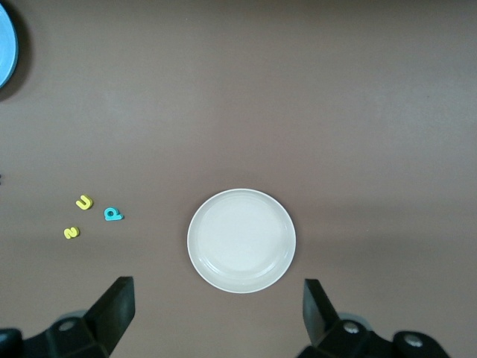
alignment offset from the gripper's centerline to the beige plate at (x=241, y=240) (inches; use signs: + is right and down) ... (0.6, 3.8)
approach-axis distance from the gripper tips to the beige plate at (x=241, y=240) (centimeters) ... 37.0
